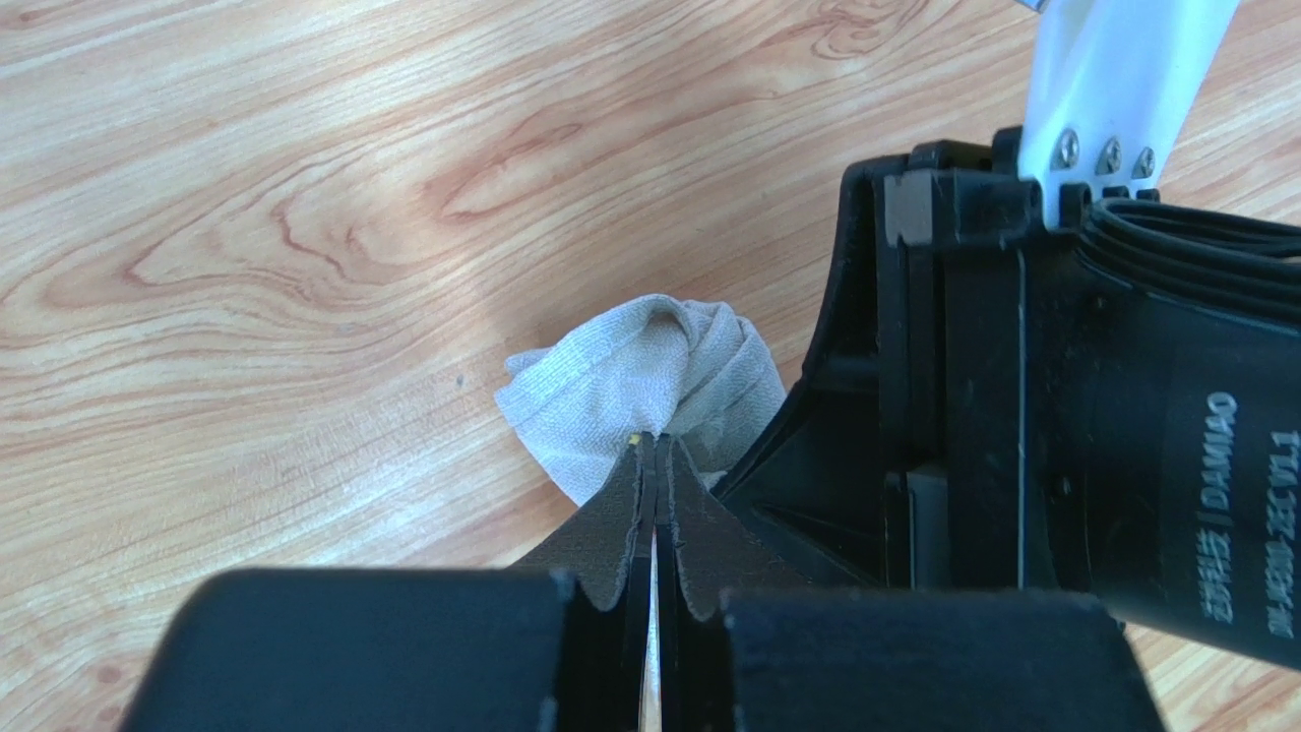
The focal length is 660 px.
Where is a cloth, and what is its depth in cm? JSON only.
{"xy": [662, 369], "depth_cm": 15.7}
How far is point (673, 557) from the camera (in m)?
0.084
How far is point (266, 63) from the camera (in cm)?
17.9
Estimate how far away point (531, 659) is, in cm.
3.1
